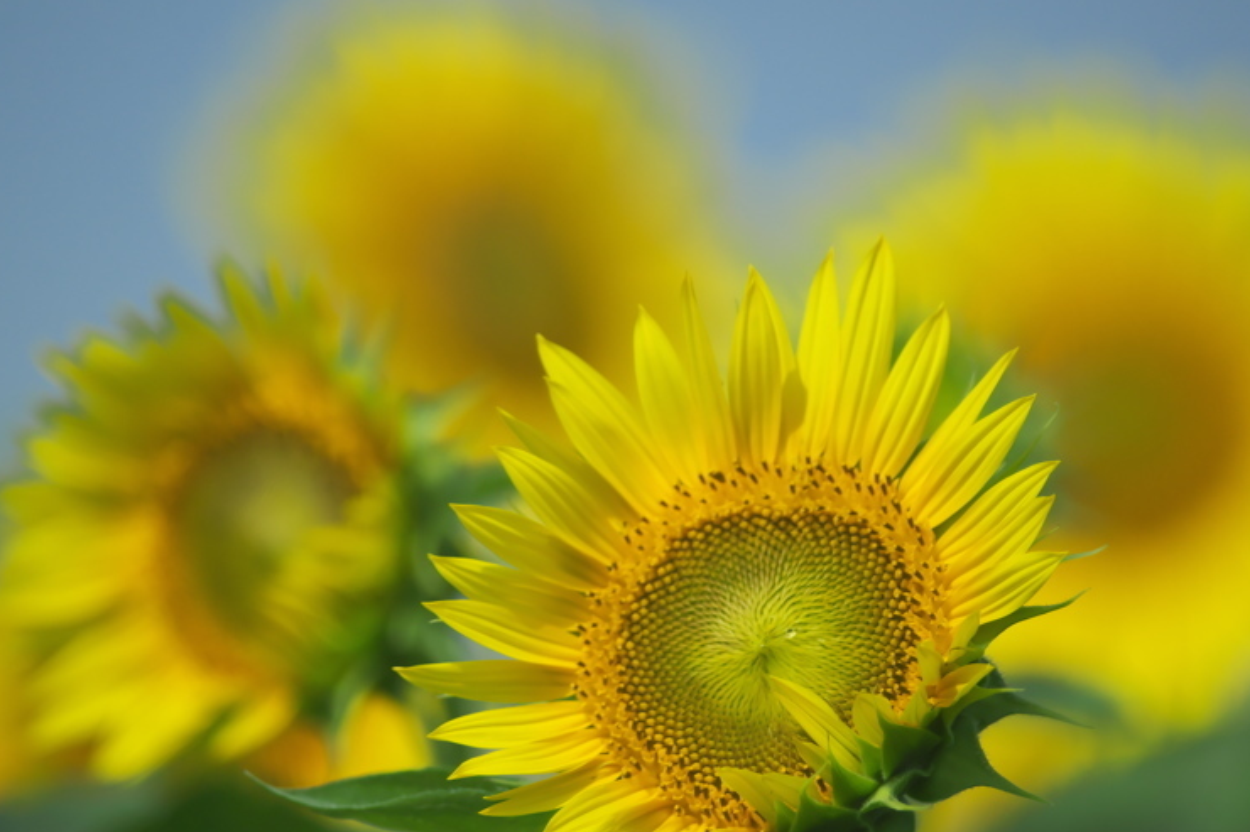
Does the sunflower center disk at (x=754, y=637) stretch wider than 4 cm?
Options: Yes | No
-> Yes
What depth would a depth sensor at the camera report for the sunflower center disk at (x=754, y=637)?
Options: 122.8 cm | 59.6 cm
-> 59.6 cm
